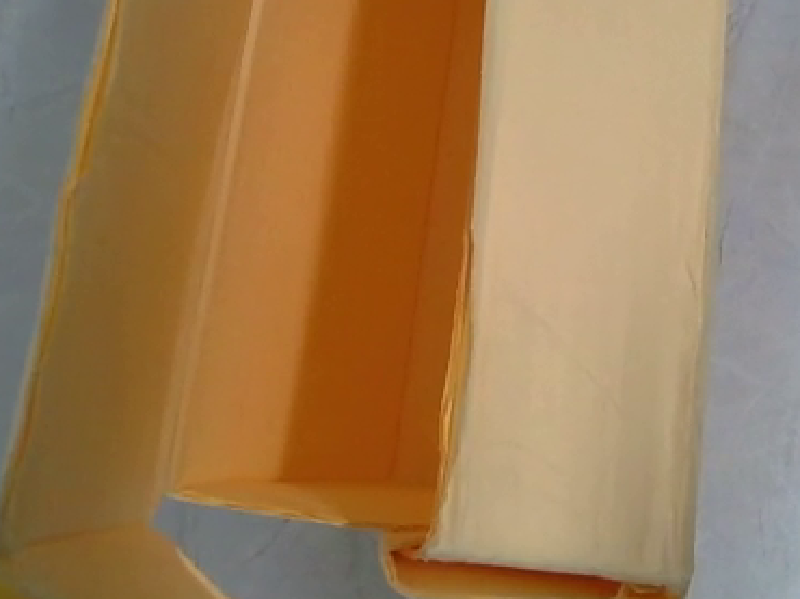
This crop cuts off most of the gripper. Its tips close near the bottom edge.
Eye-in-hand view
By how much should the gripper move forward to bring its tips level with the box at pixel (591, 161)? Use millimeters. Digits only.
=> 38
